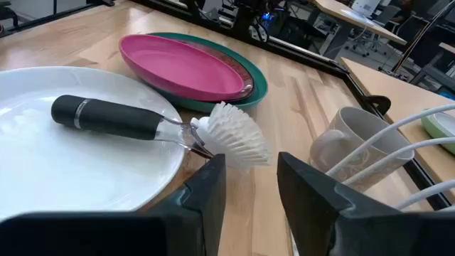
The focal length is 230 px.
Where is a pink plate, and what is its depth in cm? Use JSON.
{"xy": [175, 67], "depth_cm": 39.9}
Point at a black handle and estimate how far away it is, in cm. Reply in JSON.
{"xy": [103, 116], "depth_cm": 24.2}
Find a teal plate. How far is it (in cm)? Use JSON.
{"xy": [200, 106], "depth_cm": 33.6}
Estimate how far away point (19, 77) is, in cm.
26.5
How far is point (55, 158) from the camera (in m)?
0.225
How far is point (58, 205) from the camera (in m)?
0.193
